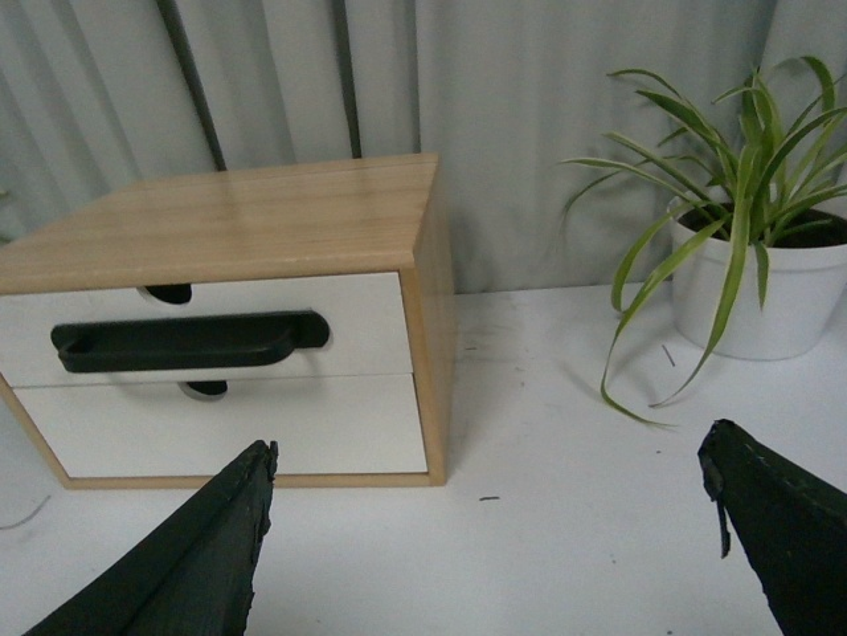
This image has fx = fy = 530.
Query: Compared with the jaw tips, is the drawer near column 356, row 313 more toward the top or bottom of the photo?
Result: The drawer near column 356, row 313 is nearer the top of the photo than the jaw tips.
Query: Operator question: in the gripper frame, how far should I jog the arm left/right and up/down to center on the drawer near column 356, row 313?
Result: It's 0.053 m left and 0.097 m down.
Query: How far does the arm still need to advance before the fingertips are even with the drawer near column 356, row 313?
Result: The drawer near column 356, row 313: 0.227 m.
